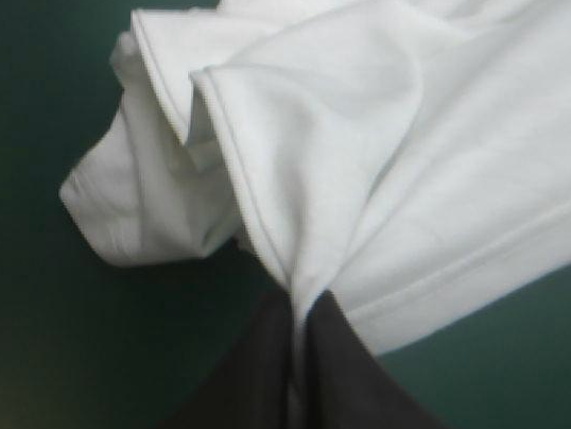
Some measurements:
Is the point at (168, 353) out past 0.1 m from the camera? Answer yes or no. Yes.
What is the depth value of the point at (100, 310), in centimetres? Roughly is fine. 23 cm.
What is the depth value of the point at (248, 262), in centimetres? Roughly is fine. 24 cm.
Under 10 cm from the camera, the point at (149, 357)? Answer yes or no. No.
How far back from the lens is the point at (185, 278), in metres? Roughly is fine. 0.24 m.
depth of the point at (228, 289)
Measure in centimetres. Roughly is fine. 24 cm.
